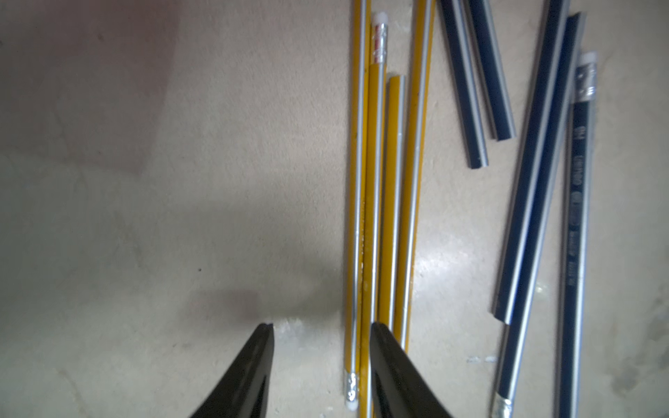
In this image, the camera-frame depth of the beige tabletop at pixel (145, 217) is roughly 0.106 metres.
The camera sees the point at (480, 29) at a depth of 0.098 metres.
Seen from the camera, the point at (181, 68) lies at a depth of 0.099 metres.
